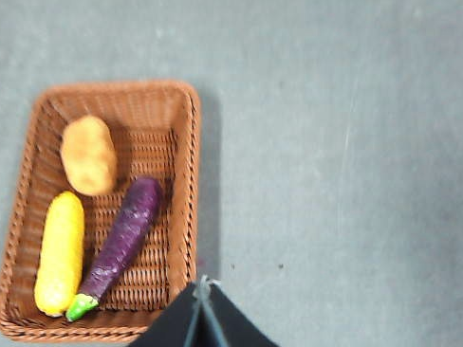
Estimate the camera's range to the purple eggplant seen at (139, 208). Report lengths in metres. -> 0.451 m, roughly.
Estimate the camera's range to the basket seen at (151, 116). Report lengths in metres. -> 0.519 m, roughly.
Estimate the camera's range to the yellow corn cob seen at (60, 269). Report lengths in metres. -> 0.430 m, roughly.
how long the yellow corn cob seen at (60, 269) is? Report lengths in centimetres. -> Looks like 13.1 cm.
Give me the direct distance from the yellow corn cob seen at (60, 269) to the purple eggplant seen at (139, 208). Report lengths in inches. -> About 4.0 in apart.
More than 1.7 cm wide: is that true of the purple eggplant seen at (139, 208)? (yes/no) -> Yes.
